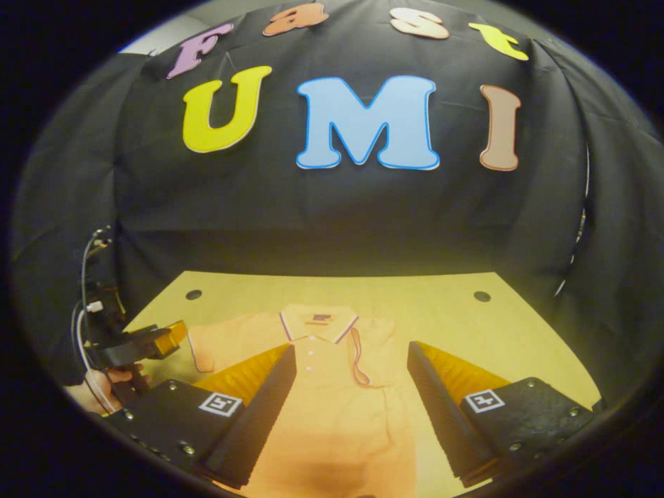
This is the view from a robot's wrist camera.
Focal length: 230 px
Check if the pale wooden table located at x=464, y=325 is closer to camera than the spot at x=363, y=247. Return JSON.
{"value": true}
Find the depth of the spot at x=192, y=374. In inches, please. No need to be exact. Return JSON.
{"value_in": 12}
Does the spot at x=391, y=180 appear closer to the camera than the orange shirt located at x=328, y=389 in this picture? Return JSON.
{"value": false}
